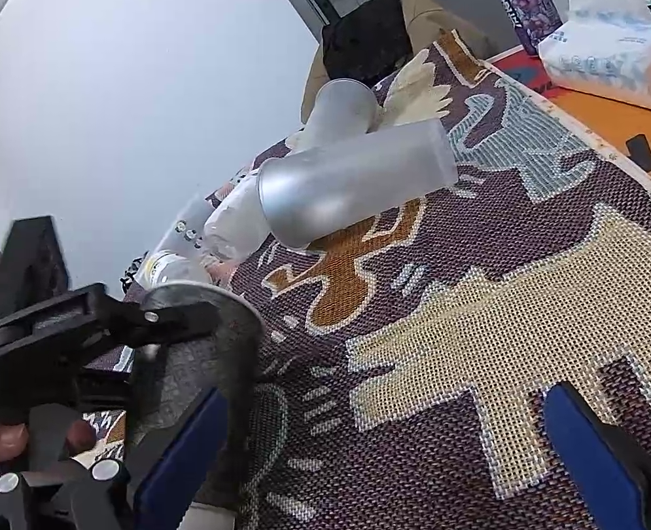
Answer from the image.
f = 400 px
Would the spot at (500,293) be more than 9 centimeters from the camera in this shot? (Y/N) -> Y
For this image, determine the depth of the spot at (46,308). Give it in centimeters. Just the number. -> 15.6
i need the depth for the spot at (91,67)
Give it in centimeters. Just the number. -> 164.5
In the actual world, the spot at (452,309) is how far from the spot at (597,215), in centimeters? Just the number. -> 9.7
